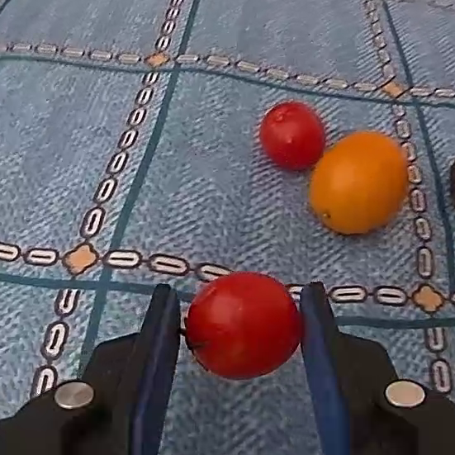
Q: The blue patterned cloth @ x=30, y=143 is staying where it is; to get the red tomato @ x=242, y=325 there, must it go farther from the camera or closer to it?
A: farther
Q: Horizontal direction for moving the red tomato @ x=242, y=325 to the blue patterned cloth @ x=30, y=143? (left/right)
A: left
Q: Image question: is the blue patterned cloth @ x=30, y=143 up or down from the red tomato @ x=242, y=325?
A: up
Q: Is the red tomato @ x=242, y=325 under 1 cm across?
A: no
